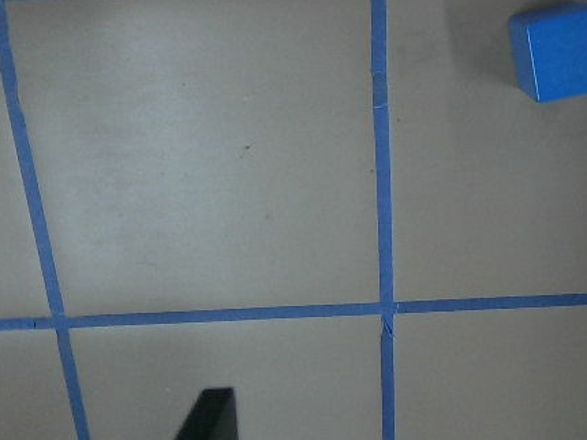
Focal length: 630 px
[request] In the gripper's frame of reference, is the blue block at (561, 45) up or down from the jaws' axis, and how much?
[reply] 4.2 in up.
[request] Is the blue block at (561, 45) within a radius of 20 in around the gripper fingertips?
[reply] Yes.
